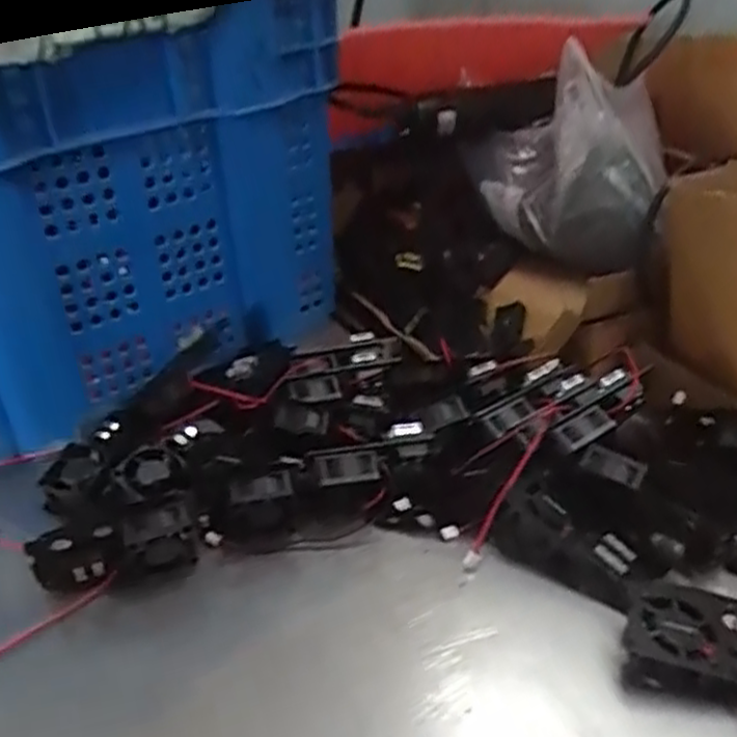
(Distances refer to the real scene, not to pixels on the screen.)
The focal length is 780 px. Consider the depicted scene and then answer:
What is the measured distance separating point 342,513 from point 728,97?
41.0cm

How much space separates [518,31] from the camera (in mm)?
593

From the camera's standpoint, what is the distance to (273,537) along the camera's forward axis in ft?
1.593

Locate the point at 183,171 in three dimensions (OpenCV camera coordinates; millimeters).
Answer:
(-121, -129, 511)

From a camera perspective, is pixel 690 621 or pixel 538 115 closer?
pixel 690 621

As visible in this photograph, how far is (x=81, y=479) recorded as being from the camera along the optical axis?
51.6cm

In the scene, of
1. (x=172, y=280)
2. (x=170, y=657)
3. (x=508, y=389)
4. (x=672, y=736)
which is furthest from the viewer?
(x=172, y=280)

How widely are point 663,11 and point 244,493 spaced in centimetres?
50.0

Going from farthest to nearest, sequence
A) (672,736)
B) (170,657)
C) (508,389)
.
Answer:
(508,389)
(170,657)
(672,736)

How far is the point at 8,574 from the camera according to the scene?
59.0cm

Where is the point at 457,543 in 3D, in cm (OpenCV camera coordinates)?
(5.4, 10.6, 47.6)

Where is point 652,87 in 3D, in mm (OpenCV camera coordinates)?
(234, -231, 643)

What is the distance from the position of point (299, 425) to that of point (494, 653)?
195 mm

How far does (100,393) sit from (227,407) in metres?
0.109

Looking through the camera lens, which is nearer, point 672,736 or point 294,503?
point 672,736

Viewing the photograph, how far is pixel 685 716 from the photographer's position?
0.380m

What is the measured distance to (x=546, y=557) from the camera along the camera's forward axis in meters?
0.450

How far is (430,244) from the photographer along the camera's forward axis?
652 millimetres

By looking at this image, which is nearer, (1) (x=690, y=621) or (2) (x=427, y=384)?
(1) (x=690, y=621)

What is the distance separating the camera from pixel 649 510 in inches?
17.84

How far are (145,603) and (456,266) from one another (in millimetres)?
353

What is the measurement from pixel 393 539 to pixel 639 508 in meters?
0.147

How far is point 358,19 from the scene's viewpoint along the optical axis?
788 millimetres
